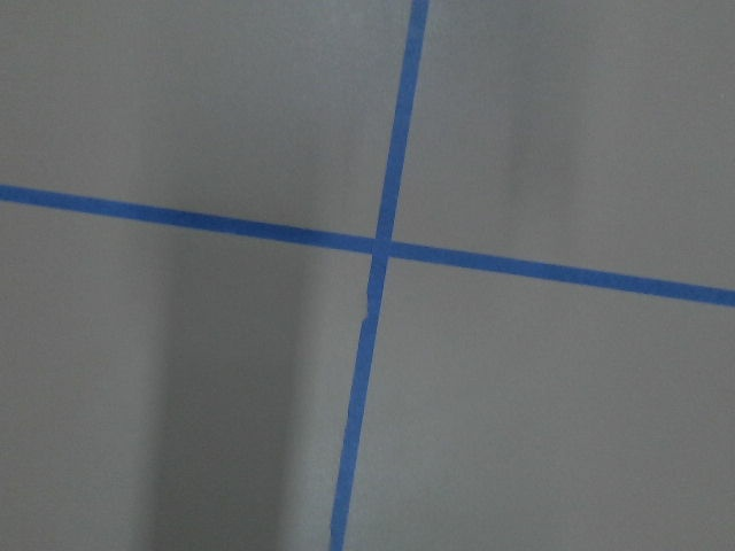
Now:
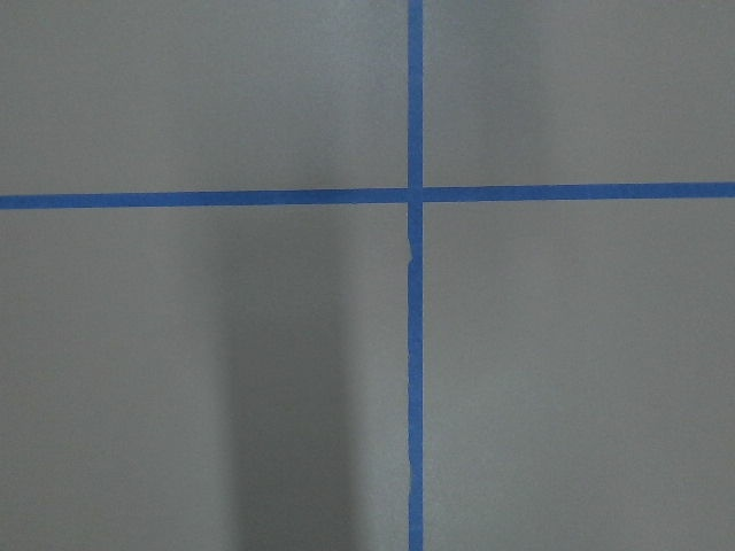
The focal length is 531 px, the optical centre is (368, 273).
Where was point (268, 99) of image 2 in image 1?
[234, 113]
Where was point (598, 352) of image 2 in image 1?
[548, 445]
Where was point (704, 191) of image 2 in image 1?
[686, 293]
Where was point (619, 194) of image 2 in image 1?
[598, 283]
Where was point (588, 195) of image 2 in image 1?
[566, 279]
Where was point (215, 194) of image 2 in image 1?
[159, 210]
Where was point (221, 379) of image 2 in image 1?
[137, 415]
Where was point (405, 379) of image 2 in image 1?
[341, 444]
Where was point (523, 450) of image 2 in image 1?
[453, 535]
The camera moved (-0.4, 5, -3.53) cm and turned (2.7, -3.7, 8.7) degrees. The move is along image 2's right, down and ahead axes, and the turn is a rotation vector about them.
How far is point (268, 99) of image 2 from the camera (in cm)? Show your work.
In image 1: (234, 113)
Lens distortion: small
With the camera's turn undone = (234, 113) rotated by (-2.7, 3.7, -8.7) degrees = (251, 161)
Shift in y = 161 − 99 = 62 px
Pixels from centre = 161 − 273 = -112 px
Depth = (focal length × move down − pixels from centre × move ahead) ÷ shift = (531 × 5 − (-112) × (-3.53)) ÷ 62 = (2655 − 395.36) ÷ 62 = 2259.64 ÷ 62 = 36.4 cm
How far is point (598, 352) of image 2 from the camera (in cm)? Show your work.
In image 1: (548, 445)
Lens distortion: small
With the camera's turn undone = (548, 445) rotated by (-2.7, 3.7, -8.7) degrees = (617, 445)
Shift in y = 445 − 352 = 93 px
Pixels from centre = 445 − 273 = 172 px
Depth = (focal length × move down − pixels from centre × move ahead) ÷ shift = (531 × 5 − 172 × (-3.53)) ÷ 93 = (2655 − (-607.16)) ÷ 93 = 3262.16 ÷ 93 = 35.1 cm
